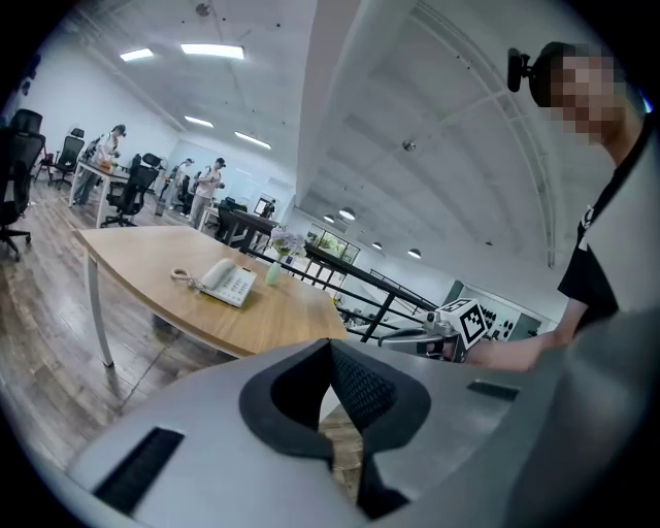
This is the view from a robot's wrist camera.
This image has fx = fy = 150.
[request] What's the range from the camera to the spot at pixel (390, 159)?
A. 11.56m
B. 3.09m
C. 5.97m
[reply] B
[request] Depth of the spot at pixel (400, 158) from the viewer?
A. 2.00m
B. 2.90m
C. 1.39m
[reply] B
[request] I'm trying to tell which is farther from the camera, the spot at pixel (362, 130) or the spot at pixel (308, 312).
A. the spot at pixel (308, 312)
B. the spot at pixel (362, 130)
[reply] B
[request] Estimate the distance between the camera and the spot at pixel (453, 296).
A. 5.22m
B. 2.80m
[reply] A
